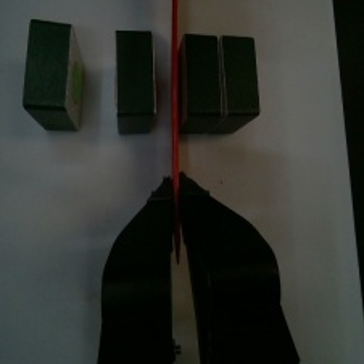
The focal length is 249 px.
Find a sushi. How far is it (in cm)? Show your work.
Pixel: (141, 78)
Opposite edges: (116, 83), (155, 83)
Span in pixels = 155 - 116 = 39 px
True span ≈ 1.7 cm
Depth = focal length × true span / span in pixels = 249 × 1.7 / 39 = 10.9 cm
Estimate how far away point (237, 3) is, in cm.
16.0
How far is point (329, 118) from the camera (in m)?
0.157
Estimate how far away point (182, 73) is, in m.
0.124
